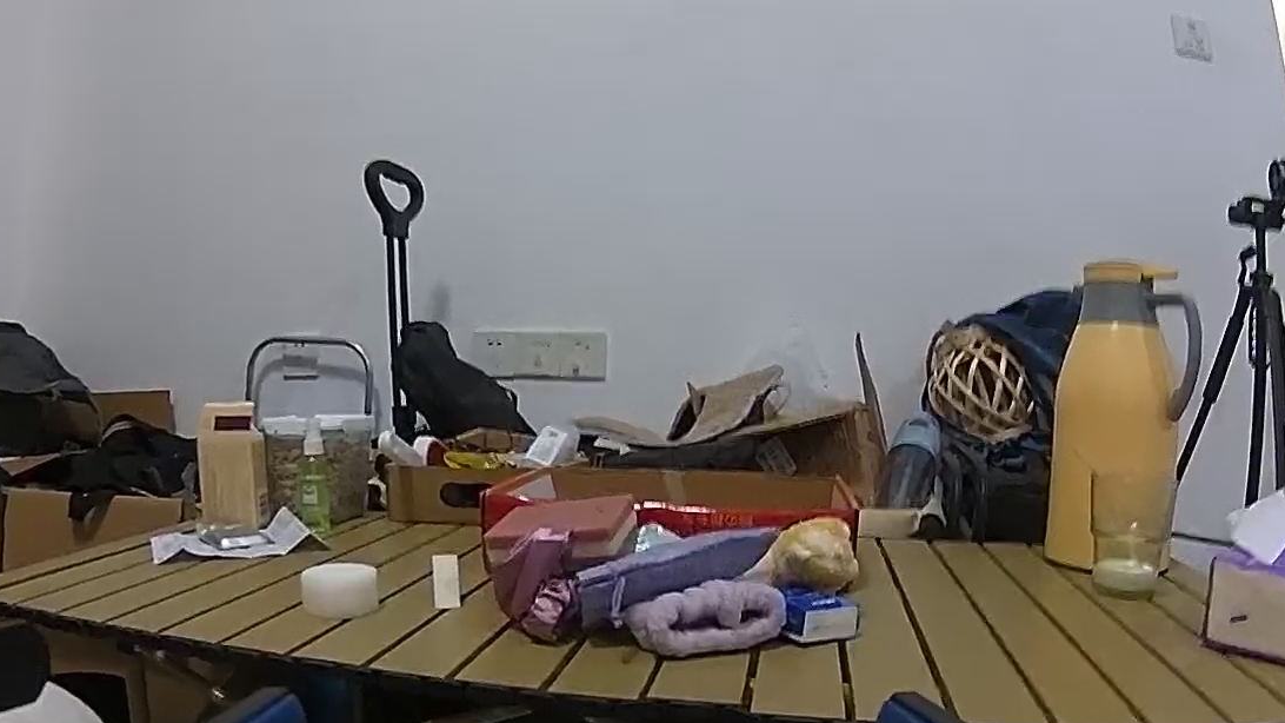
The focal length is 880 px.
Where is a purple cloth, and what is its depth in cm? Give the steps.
Position in the image: (665, 569)
Endpoints: (578, 604), (774, 536)
Apparent span = √((774 − 578)² + (604 − 536)²) = 207 px
Physical span ≈ 14.0 cm
Distance = focal length × physical span / apparent span = 880 × 14.0 / 207 = 59.5 cm
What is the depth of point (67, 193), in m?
1.76
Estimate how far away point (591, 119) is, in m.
1.51
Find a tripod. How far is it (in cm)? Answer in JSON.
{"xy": [1260, 309], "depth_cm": 102.6}
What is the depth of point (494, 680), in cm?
51.5
